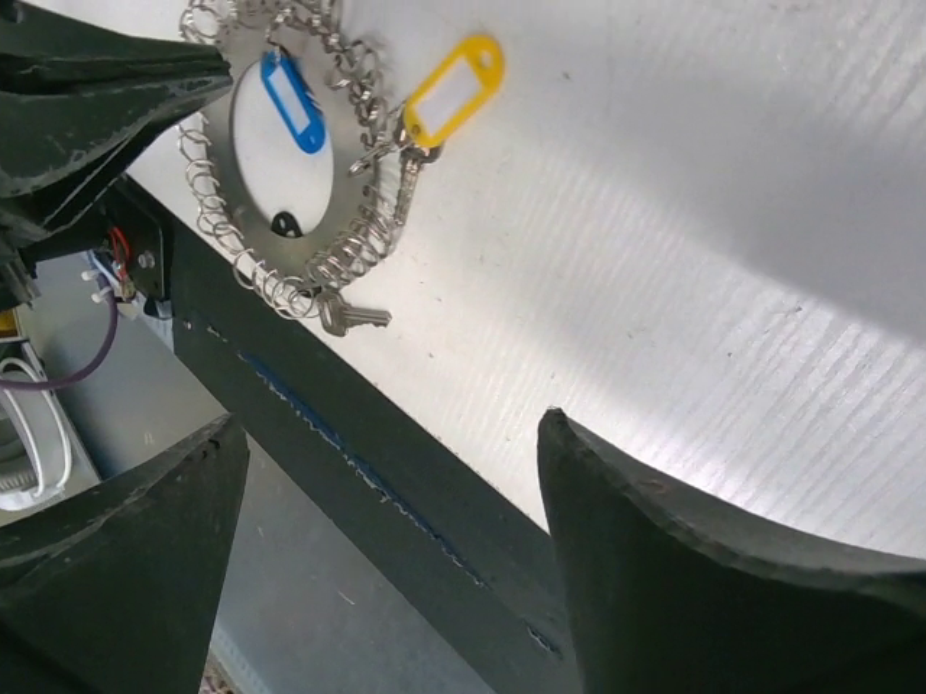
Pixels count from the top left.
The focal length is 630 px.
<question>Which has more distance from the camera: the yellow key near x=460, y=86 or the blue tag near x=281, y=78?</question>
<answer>the blue tag</answer>
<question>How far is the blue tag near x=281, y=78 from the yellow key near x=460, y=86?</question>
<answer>10.6 cm</answer>
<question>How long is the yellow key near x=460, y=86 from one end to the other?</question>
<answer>4.7 cm</answer>
